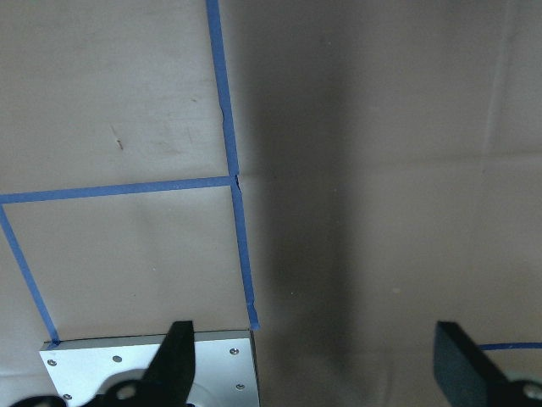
Q: Is it more than 20 centimetres from the camera to the spot at (99, 108)?
A: Yes.
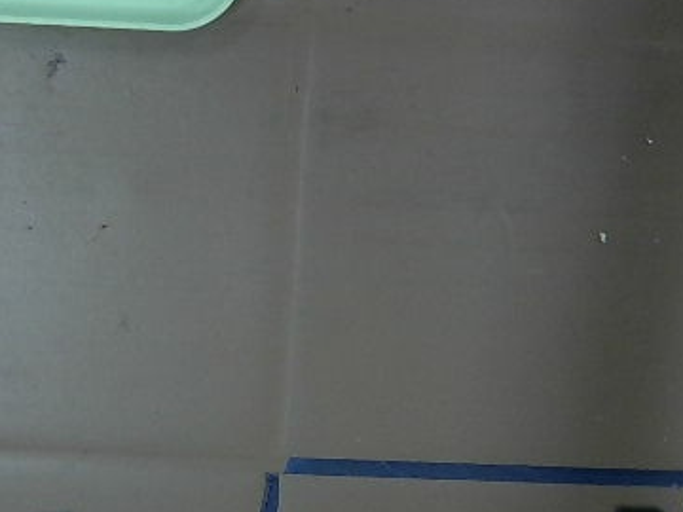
Q: Is it more than 60 centimetres from the camera to the spot at (405, 294)?
A: No.
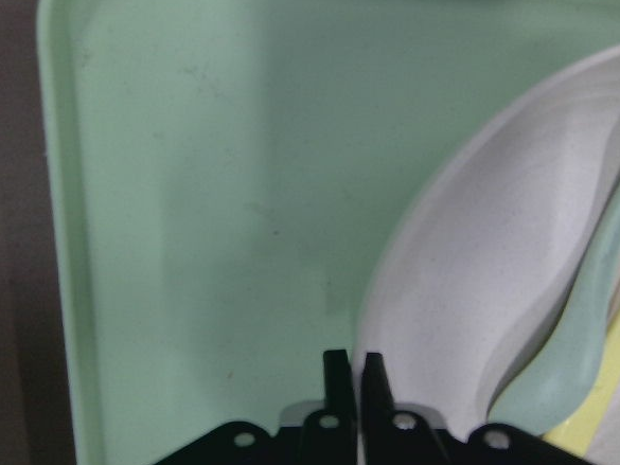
Q: Is it more than 40 centimetres from the camera to the spot at (563, 406)?
A: No.
